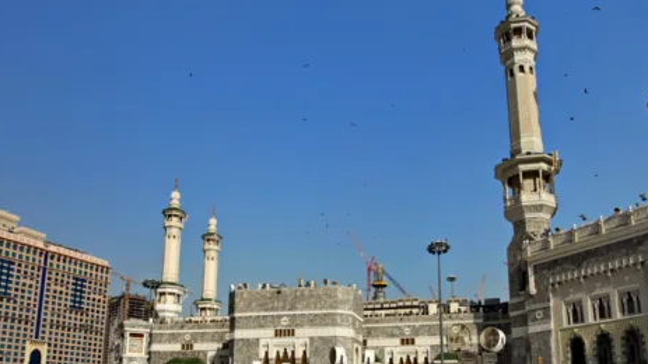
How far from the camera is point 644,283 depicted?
3388cm

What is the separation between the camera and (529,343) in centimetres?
4056

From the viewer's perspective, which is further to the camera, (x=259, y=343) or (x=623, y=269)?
(x=259, y=343)

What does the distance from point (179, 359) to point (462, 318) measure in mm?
20786

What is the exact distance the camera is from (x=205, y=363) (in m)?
53.1

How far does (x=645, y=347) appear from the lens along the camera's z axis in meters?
33.1

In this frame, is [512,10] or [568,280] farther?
[512,10]

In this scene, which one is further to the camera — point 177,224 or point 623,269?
point 177,224

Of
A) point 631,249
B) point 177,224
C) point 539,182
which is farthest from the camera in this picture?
point 177,224

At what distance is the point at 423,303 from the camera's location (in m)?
60.3

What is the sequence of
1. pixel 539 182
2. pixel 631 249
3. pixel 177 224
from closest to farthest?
pixel 631 249 < pixel 539 182 < pixel 177 224

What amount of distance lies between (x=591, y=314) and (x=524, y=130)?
13065 millimetres

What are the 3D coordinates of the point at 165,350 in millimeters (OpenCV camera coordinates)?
(-11781, 12609, 54318)

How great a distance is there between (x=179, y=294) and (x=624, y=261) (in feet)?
124

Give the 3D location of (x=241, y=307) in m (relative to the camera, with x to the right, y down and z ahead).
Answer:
(-5.76, 8.79, 50.59)

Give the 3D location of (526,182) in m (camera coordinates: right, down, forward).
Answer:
(12.74, 0.05, 44.10)

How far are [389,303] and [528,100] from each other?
23359 millimetres

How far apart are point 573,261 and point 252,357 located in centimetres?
2279

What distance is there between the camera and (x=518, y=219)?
43.9 m

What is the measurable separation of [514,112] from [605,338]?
52.3 ft

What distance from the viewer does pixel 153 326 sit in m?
55.1

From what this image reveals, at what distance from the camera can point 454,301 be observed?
166 ft

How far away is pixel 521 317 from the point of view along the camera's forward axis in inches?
1655
